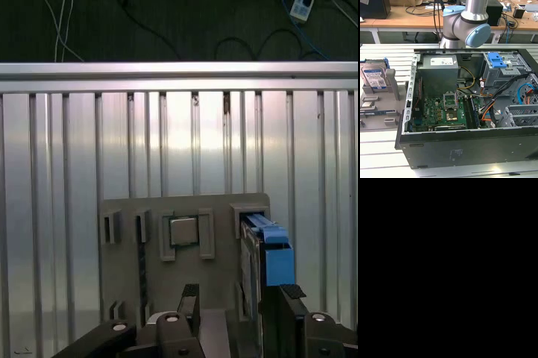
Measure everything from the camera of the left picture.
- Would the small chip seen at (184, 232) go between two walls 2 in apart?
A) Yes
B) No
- A)
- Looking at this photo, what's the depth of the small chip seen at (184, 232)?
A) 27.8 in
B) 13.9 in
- B)
